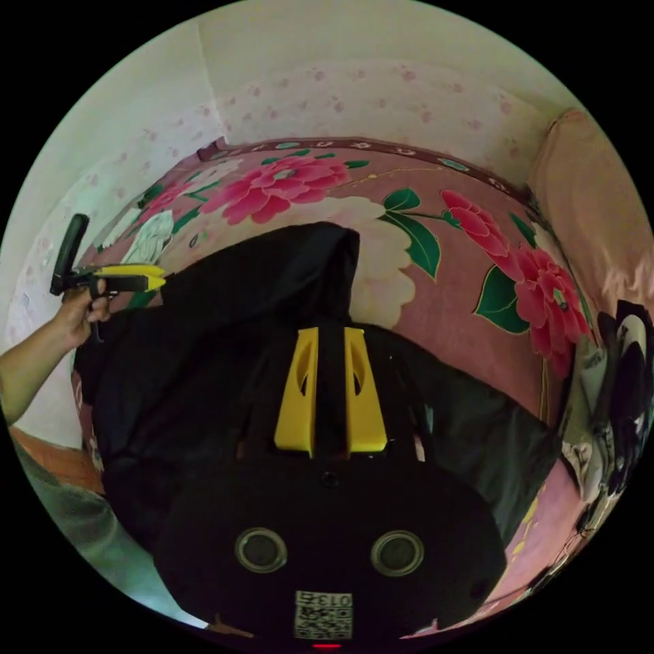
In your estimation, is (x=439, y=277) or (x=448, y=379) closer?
(x=448, y=379)

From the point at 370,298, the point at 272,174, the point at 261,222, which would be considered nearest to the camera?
the point at 370,298

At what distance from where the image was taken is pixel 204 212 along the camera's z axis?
51.7cm

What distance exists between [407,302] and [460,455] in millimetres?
236

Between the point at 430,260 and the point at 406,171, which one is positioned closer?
the point at 430,260

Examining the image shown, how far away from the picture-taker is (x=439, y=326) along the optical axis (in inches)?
10.88

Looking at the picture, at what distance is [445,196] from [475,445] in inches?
26.84

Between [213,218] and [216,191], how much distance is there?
0.279 m

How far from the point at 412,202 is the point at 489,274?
291 mm

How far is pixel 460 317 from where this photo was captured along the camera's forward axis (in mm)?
280

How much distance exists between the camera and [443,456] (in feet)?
0.572

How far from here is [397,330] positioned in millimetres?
278

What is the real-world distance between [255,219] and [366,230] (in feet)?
0.977

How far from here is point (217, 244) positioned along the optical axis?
1.342 ft

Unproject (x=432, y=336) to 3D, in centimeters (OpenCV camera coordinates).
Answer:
(16.1, 0.4, 27.1)

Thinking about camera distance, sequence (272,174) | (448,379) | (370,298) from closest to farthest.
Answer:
(448,379), (370,298), (272,174)

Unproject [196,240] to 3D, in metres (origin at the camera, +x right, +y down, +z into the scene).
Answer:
(-0.380, -0.267, 0.436)

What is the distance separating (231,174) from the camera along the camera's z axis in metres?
0.681

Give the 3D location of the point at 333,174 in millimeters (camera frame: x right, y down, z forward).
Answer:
(17, -559, 541)

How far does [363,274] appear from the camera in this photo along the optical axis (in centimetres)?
32.8

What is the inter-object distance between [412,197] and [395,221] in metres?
0.174

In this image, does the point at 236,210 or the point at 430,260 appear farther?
the point at 236,210

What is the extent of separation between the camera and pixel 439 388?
0.209 m
